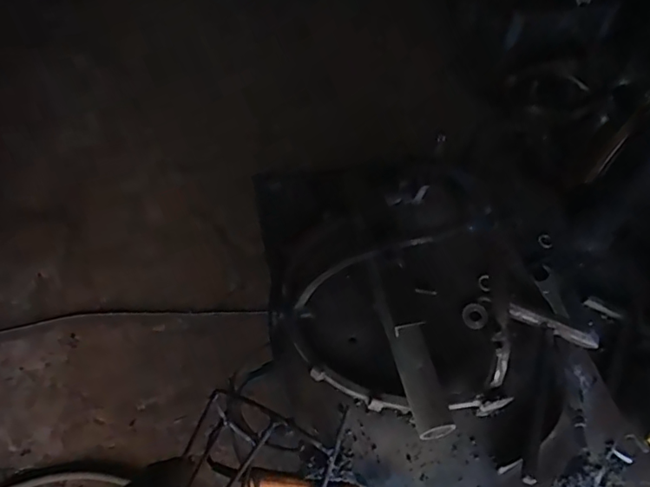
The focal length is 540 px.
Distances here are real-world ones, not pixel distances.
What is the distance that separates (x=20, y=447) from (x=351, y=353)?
108.2cm

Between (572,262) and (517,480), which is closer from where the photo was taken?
(517,480)

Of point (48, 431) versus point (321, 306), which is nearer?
point (321, 306)

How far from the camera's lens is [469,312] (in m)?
0.571

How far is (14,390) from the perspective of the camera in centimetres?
133.0

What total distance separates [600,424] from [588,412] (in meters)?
0.015

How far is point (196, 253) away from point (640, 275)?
1190mm

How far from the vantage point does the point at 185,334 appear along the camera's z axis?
1426 millimetres

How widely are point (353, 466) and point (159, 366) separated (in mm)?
1026

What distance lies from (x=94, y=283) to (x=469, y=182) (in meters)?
1.155

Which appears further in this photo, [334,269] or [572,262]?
[572,262]

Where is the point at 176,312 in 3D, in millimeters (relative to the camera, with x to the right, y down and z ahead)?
(-414, 193, 1517)

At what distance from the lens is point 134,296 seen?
4.983 feet

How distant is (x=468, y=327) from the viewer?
1.847 feet

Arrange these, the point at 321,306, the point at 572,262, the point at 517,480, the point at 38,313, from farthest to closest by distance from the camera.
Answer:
the point at 38,313 → the point at 572,262 → the point at 321,306 → the point at 517,480

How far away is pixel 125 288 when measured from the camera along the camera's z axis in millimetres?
1515

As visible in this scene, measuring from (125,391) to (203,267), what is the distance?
0.393 metres

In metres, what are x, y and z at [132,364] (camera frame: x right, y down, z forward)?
(-0.491, 0.309, 1.386)

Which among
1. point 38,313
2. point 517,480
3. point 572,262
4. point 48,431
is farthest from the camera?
point 38,313

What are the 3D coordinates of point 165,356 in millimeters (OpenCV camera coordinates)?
(-412, 292, 1401)

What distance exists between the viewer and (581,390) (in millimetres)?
529

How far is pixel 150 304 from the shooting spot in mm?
1525

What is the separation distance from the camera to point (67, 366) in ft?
4.491
